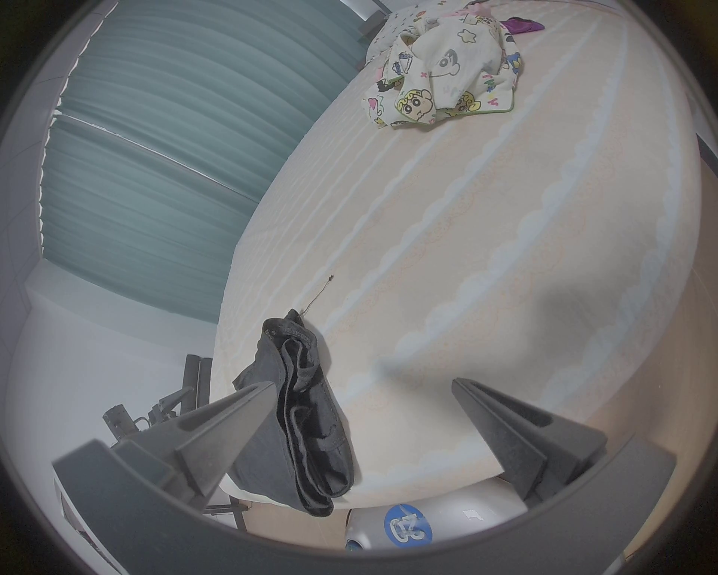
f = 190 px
depth separation pixel (310, 332) to pixel (201, 380): 135.8 centimeters.
pixel (208, 327) or pixel (425, 168) nearer camera: Pixel (425, 168).
nearer the camera, pixel (425, 126) or pixel (220, 137): Pixel (425, 126).
depth reading for pixel (370, 146): 28.2 centimeters.
distance between pixel (370, 146) and pixel (310, 332): 30.4 centimeters.
